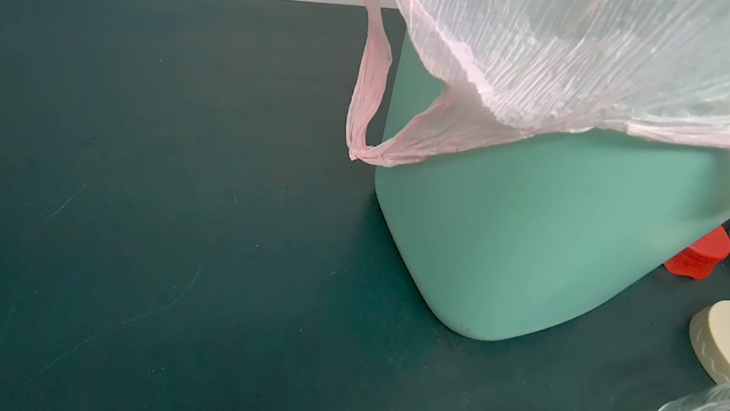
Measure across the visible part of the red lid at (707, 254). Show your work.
Physical size ≈ 5.5 cm
Endpoints: (678, 275), (729, 240)
Size in pixels = sqrt((729 - 678)^2 + (275 - 240)^2) = 62 px
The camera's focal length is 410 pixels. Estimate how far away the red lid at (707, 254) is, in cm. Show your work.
Depth = focal length * physical size / size in pixels = 410 * 5.5 / 62 = 36.4 cm
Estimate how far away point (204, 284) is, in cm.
28.3
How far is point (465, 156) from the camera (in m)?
0.205
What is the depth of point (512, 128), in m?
0.147
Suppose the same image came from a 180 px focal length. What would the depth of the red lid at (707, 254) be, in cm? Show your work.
Depth = focal length * physical size / size in pixels = 180 * 5.5 / 62 = 16.0 cm
